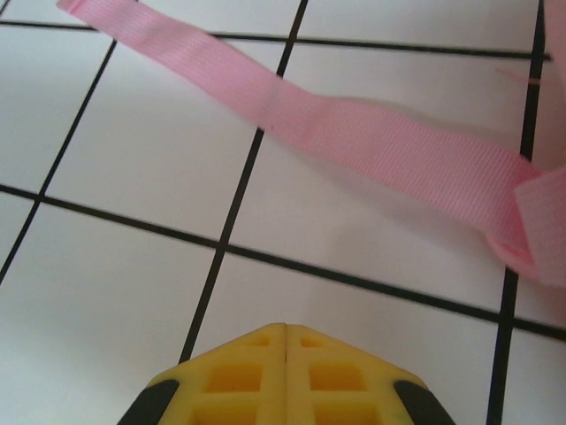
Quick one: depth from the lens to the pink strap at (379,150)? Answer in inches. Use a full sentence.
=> In camera coordinates, the pink strap at (379,150) has a depth of 5.3 inches.
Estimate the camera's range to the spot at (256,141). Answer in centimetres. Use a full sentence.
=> The z-distance from the camera to the spot at (256,141) is 14.8 centimetres.
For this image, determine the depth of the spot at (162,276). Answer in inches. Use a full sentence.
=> From the lens, the spot at (162,276) is about 5.5 inches away.
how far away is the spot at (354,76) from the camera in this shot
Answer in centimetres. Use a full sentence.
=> In camera coordinates, the spot at (354,76) has a depth of 14.7 centimetres.
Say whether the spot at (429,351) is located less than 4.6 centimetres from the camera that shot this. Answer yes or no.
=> no
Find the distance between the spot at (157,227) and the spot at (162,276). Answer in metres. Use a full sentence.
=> The segment joining the spot at (157,227) and the spot at (162,276) has a length of 0.021 metres.
